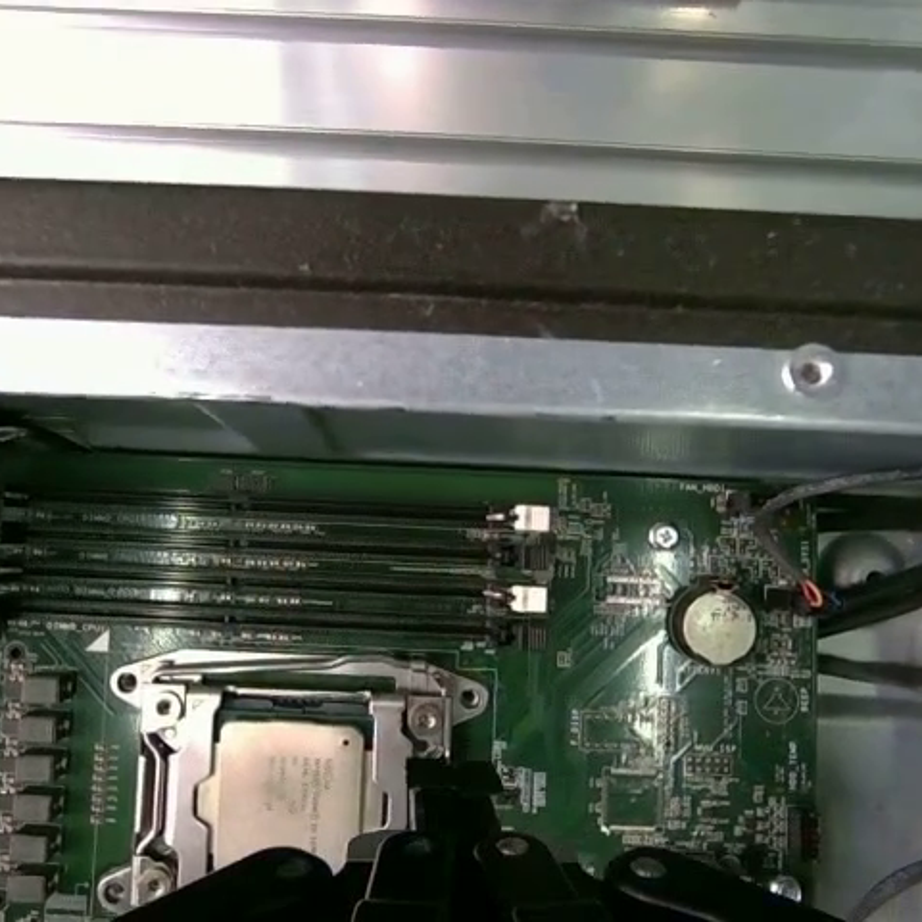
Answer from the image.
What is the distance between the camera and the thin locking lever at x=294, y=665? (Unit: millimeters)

206 mm

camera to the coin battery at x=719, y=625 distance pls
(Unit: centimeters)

20.4 cm

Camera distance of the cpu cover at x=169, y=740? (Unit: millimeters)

204 mm

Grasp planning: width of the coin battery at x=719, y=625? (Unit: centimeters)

2.4 cm

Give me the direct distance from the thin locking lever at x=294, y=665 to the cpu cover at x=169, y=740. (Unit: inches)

1.5 in

